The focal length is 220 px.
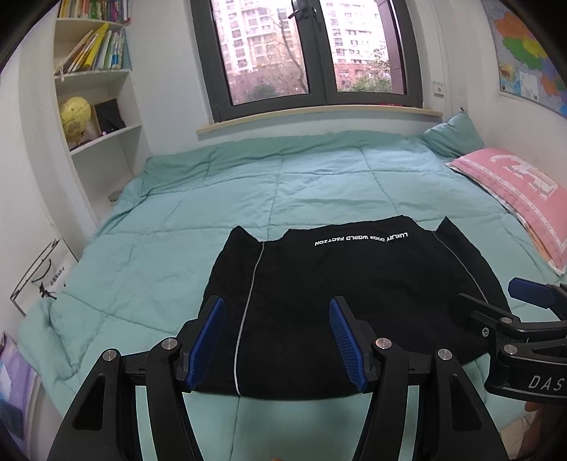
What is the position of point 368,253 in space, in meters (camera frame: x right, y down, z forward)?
(0.135, 0.017, 0.318)

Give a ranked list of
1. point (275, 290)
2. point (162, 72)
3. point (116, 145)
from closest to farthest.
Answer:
point (275, 290) < point (162, 72) < point (116, 145)

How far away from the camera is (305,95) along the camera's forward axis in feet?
3.13

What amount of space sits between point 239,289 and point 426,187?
27.72 inches

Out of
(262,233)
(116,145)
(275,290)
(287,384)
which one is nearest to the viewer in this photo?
(287,384)

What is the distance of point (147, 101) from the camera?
83.8cm

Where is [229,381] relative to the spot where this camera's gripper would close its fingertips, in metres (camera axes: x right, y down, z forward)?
(-0.061, 0.131, 0.089)

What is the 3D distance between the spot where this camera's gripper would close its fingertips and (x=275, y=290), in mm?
193

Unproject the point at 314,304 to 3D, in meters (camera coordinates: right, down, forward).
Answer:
(0.047, 0.083, 0.285)

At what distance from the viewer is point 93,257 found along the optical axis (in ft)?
1.84

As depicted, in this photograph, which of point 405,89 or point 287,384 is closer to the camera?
point 287,384

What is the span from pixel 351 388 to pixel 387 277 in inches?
6.28

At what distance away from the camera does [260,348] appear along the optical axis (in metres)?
0.24

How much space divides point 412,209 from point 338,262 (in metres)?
0.40

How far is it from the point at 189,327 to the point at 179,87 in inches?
47.65

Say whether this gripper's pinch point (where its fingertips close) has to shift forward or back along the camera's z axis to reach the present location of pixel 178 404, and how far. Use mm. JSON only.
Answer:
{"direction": "back", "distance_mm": 83}

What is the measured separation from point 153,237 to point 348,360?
689 mm

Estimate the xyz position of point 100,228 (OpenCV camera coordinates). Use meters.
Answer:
(-0.731, -0.059, 0.665)

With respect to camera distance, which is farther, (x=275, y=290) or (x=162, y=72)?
(x=162, y=72)

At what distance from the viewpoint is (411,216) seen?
1.724 feet

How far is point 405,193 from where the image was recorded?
0.62 metres

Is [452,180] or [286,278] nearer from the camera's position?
[286,278]

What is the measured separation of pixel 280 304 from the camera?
0.983 ft

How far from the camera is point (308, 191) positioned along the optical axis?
698 mm

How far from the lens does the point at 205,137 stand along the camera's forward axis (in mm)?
999

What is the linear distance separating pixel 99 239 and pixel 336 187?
36.01 inches

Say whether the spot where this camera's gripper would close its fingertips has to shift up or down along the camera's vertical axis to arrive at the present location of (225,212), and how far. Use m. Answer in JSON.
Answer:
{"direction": "up", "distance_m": 0.130}
